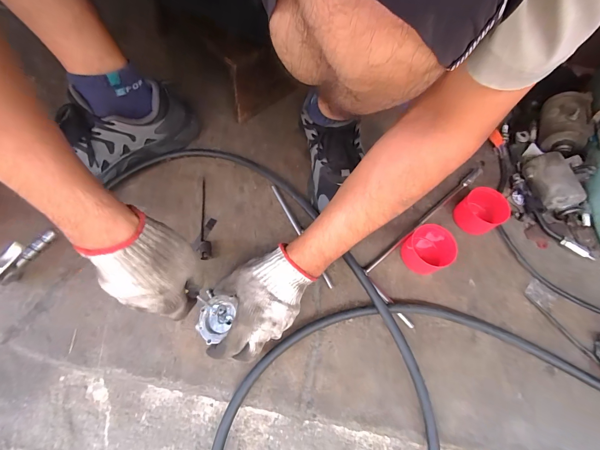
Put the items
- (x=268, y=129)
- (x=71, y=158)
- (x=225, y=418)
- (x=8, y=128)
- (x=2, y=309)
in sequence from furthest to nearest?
1. (x=268, y=129)
2. (x=2, y=309)
3. (x=225, y=418)
4. (x=71, y=158)
5. (x=8, y=128)

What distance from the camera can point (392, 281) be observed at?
1.492 ft

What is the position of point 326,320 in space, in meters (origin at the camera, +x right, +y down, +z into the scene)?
(0.037, 0.131, 0.405)

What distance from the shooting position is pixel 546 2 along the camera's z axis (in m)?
0.172

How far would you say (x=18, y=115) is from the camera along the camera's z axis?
0.200 meters

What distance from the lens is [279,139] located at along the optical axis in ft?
1.850

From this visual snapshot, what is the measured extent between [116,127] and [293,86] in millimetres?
344

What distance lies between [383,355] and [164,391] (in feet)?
0.972

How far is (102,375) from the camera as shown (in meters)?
0.392

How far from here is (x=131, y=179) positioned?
1.650 feet

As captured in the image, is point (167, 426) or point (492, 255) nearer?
point (167, 426)

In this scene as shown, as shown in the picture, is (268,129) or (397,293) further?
(268,129)

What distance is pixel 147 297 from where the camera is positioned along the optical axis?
0.920 ft

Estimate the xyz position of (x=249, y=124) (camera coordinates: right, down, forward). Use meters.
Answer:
(-0.097, -0.194, 0.573)

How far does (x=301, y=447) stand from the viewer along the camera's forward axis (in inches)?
14.62

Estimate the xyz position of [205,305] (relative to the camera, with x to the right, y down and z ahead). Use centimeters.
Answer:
(-12.8, 11.0, 40.3)

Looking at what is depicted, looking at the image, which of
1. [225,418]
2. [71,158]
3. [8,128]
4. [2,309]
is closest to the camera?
[8,128]

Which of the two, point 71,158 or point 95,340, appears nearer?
point 71,158

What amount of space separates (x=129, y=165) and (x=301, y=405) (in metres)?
0.454

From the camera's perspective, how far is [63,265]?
0.440 metres

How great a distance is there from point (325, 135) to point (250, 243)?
0.661 feet

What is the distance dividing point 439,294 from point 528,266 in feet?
0.547

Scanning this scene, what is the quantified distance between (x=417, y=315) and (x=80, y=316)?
1.565ft
